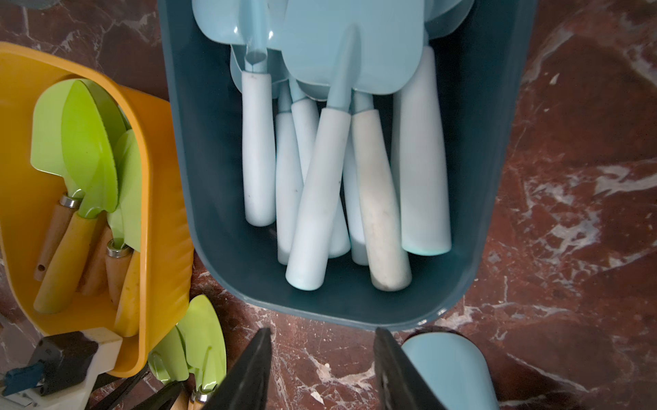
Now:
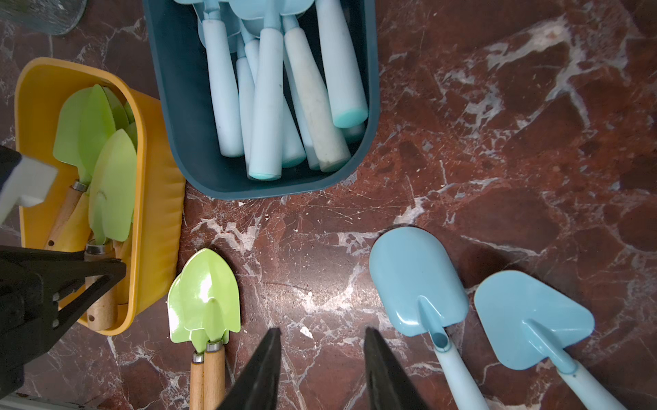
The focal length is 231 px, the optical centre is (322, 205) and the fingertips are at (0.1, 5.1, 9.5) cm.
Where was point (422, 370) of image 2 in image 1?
out of view
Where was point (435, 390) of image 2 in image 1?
out of view
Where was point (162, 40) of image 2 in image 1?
[183, 77]
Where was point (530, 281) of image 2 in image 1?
out of view
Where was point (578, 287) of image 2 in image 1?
out of view
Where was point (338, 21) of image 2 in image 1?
[433, 124]
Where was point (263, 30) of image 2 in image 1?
[326, 111]
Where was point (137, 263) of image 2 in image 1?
[146, 312]
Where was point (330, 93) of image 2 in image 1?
[402, 207]
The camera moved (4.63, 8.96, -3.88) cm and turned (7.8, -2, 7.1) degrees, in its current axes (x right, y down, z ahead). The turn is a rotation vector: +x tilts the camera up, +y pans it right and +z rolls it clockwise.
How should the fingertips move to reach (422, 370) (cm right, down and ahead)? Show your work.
Match in image 1: out of view, so can't triangulate
Estimated depth ≈ 22.9 cm
Right of the camera ≈ 10.0 cm
Down from the camera ≈ 15.3 cm
From the fingertips = (right, down, depth) − fingertips = (10.0, 15.3, 22.9) − (0.1, 5.1, 9.5) = (9.9, 10.2, 13.4) cm
Between the fingers? no
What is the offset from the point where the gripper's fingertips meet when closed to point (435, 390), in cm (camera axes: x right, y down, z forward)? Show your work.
Match in image 1: out of view, so can't triangulate
Estimated depth ≈ 22.9 cm
Right of the camera ≈ 11.3 cm
Down from the camera ≈ 17.2 cm
From the fingertips = (right, down, depth) − fingertips = (11.3, 17.2, 22.9) − (0.1, 5.1, 9.5) = (11.2, 12.1, 13.4) cm
Between the fingers? no
